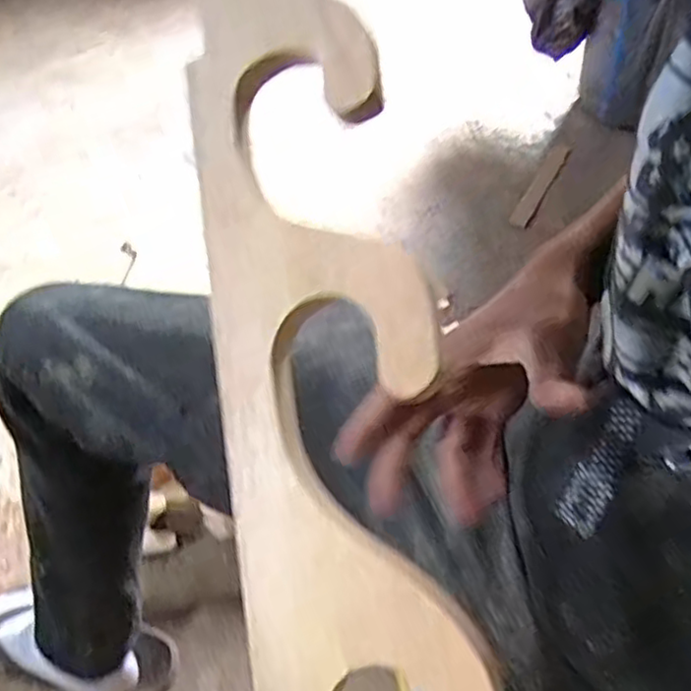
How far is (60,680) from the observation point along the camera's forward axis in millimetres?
744

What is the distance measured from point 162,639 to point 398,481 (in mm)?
575

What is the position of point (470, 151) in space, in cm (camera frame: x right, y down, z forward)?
(26.3, -41.0, 145.8)

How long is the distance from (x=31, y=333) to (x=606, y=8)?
130.4 centimetres

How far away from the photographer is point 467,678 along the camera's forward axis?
20.1 cm

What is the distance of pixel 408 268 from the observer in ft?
0.744

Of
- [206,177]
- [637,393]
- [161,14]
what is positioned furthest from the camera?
[161,14]

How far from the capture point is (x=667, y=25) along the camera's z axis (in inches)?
51.95

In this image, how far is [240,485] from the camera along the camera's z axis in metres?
0.241

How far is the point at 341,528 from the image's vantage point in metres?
0.222

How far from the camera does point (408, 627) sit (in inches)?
8.19

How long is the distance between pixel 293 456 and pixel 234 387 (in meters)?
0.034

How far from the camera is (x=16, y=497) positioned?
0.933 m

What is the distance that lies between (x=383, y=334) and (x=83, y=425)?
323 millimetres

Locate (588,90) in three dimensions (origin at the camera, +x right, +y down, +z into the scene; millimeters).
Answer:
(499, -525, 1420)

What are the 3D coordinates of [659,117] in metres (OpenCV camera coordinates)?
(0.120, -0.087, 0.264)

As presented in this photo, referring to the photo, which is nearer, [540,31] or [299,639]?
[299,639]

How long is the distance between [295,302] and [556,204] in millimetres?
1174

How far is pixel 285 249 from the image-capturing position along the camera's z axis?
0.796 feet

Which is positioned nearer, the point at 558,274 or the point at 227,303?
the point at 227,303

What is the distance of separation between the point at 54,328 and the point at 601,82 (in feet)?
4.136

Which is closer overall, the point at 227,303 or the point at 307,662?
the point at 307,662

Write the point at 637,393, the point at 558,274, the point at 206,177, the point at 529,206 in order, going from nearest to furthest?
the point at 206,177 < the point at 637,393 < the point at 558,274 < the point at 529,206
